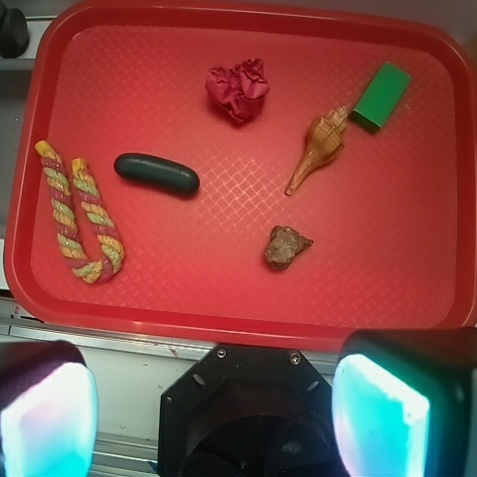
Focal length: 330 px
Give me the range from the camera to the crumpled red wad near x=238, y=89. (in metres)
That's 0.260 m.
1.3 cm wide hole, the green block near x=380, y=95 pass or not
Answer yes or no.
no
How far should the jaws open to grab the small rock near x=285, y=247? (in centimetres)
The small rock near x=285, y=247: about 3.4 cm.
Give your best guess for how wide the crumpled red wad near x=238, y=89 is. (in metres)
Something like 0.047 m.
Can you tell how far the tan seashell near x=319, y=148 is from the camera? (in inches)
It's about 10.4 in away.
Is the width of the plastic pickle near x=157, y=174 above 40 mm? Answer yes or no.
no
